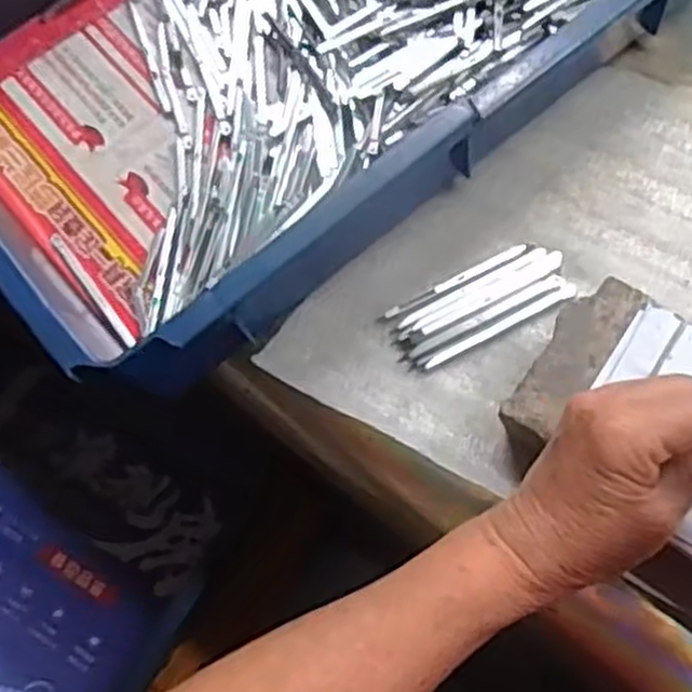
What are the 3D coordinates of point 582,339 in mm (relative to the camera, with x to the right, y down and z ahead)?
(114, -3, 398)

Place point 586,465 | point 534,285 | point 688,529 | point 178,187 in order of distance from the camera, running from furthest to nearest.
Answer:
point 178,187 → point 534,285 → point 688,529 → point 586,465

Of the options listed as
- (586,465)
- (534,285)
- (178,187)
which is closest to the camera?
(586,465)

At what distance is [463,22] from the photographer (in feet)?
1.562

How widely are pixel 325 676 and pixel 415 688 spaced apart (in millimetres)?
34

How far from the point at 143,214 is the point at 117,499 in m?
0.314

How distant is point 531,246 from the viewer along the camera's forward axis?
1.503 feet

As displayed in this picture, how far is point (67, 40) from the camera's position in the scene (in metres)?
0.549

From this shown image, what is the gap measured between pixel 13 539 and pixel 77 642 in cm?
10.1

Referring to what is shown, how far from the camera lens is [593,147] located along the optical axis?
0.468m

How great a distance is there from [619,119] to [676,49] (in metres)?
0.067

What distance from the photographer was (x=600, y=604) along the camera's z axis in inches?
15.67

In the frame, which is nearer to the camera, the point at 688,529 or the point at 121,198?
the point at 688,529

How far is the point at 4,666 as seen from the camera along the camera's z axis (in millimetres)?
706

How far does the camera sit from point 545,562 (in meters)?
0.318

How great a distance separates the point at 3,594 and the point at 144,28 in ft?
1.474

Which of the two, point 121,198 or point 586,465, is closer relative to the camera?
point 586,465

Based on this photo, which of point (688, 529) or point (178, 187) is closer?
point (688, 529)

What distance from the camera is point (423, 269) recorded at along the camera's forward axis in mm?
462

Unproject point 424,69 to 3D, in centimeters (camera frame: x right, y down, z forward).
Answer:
(4.6, -15.3, 47.6)

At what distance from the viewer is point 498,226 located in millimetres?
467

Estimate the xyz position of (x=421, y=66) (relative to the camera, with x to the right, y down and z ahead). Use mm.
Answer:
(44, -155, 477)

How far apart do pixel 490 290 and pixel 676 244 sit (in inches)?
4.14
